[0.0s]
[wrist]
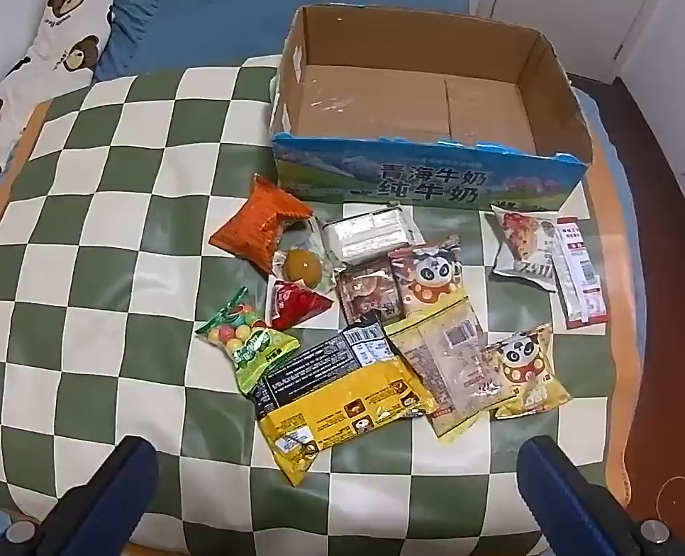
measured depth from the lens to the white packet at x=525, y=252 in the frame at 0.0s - 44.9 cm.
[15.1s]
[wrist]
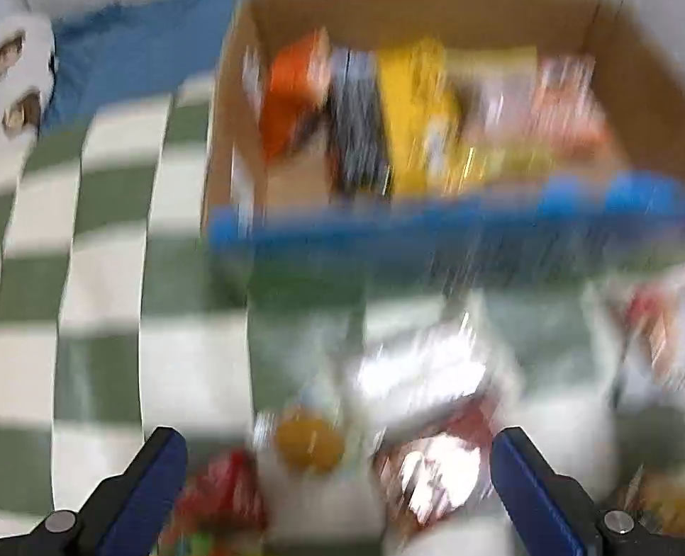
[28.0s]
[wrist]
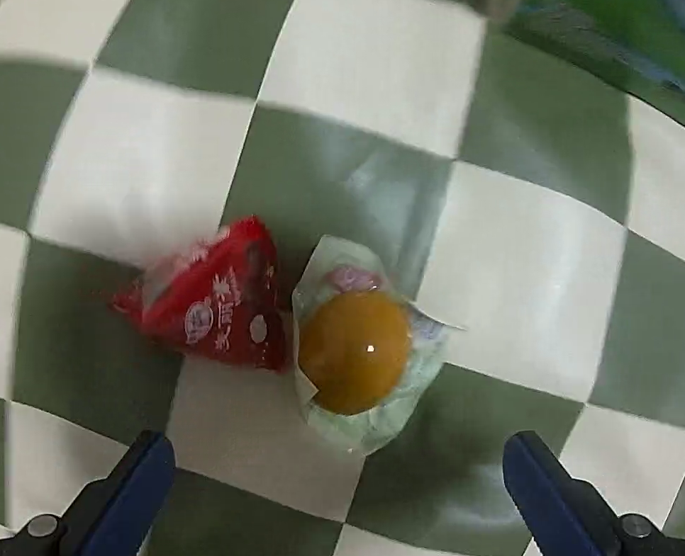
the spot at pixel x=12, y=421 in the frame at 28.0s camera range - 12.8 cm.
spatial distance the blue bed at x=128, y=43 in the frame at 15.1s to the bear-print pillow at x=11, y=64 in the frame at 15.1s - 38.8 cm.
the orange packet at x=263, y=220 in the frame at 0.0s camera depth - 44.3 cm.
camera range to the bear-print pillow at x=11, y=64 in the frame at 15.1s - 91.4 cm.
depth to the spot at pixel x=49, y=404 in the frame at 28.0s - 13.1 cm.
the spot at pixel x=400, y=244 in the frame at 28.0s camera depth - 14.0 cm.
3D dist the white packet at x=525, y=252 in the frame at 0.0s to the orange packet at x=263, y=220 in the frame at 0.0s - 28.5 cm.
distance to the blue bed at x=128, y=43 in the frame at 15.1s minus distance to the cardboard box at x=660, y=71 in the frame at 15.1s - 86.5 cm.
